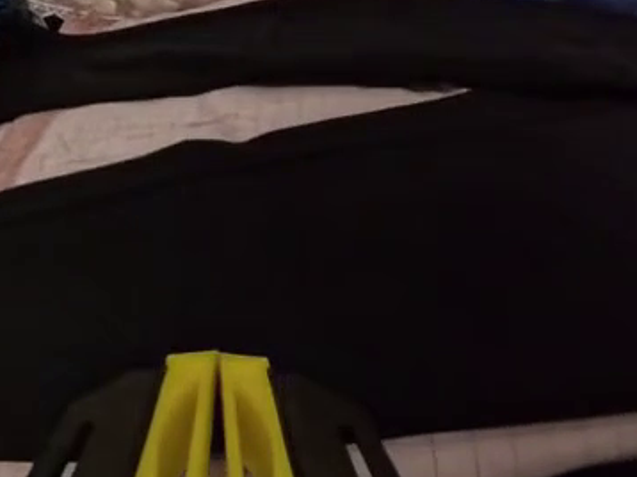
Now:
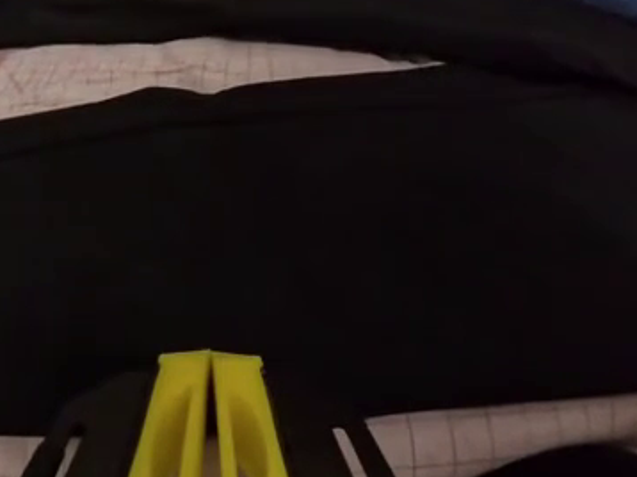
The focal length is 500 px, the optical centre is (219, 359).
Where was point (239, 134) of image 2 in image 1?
[269, 178]
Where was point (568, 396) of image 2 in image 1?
[598, 412]
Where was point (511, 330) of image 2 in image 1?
[537, 349]
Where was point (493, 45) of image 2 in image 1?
[519, 65]
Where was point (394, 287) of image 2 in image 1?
[417, 315]
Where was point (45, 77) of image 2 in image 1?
[90, 135]
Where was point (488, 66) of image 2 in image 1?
[515, 88]
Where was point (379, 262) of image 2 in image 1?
[403, 291]
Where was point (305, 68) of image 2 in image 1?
[333, 108]
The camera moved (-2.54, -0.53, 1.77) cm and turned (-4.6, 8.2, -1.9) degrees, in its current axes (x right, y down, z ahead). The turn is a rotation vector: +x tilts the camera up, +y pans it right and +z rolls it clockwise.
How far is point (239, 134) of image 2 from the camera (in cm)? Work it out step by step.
In image 1: (269, 178)
Lens distortion: too large to triangulate
Depth ≈ 37.7 cm
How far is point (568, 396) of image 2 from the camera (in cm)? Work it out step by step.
In image 1: (598, 412)
Lens distortion: too large to triangulate
Depth ≈ 26.3 cm
